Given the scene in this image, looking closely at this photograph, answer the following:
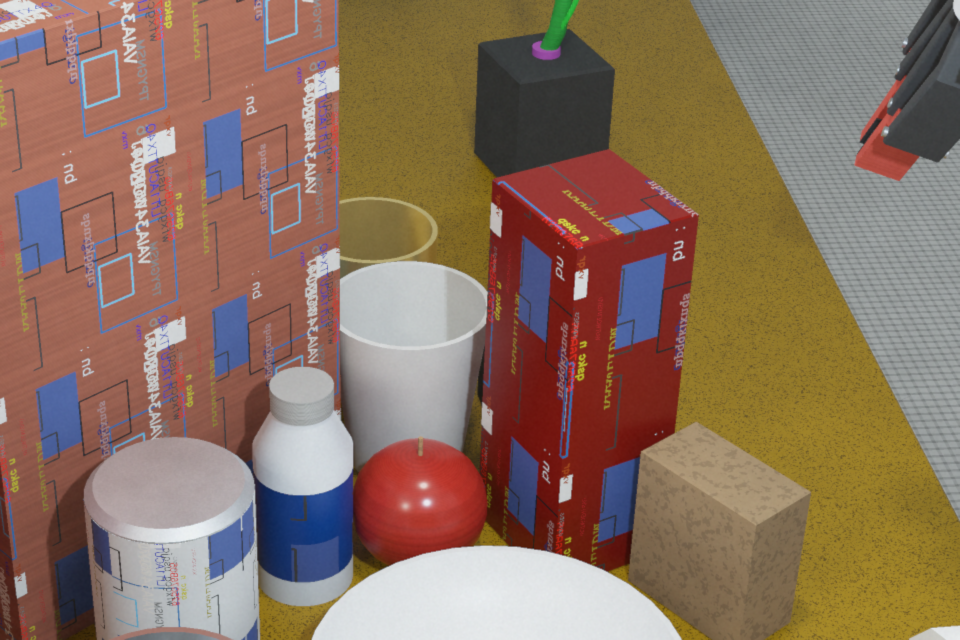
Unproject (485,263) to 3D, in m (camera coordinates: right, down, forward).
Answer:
(0.004, -0.036, 1.218)

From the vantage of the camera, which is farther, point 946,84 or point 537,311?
point 537,311

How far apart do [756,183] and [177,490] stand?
24.03 inches

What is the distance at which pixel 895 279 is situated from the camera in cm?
260.3

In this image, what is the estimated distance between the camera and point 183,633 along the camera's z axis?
78.1cm

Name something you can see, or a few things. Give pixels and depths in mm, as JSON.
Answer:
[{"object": "cup", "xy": [409, 377], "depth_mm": 967}]

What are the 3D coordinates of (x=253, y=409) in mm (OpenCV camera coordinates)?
(-111, 44, 939)

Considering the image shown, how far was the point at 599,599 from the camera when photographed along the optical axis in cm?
90.6

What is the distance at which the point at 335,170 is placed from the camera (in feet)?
2.992

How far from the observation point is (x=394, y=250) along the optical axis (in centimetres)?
111.8

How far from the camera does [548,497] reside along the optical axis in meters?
0.928

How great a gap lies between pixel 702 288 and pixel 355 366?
0.308 meters

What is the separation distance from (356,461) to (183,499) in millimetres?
208

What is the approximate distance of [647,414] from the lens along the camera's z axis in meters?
0.922

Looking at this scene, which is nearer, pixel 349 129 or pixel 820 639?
pixel 820 639

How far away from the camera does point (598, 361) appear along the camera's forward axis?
886mm

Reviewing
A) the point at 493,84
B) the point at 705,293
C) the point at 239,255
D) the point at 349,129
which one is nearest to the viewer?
the point at 239,255

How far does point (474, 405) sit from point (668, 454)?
0.195 metres
